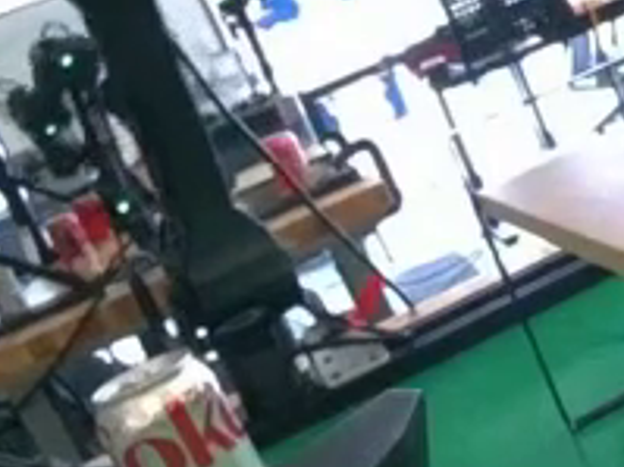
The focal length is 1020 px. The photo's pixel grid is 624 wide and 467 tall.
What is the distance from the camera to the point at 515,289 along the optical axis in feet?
2.74

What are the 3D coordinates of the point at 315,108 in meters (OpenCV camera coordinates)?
(0.025, -0.372, 3.165)

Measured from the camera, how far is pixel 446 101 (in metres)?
3.17

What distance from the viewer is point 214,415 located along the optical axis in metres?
0.61

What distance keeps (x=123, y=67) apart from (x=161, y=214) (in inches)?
4.09

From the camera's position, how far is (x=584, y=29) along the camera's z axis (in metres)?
3.21

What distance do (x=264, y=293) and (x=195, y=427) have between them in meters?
0.17

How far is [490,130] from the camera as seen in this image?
10.846 feet

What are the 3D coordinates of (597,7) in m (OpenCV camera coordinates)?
(0.909, -0.731, 3.204)

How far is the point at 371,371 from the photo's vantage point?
81.2 centimetres

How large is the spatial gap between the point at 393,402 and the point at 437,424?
59.6cm

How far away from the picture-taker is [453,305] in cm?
85.9

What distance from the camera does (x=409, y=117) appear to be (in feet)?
10.56

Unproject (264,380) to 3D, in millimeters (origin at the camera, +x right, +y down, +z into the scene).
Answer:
(-30, 107, 767)

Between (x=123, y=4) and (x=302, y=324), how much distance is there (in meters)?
0.30

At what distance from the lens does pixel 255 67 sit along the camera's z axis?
3227 millimetres
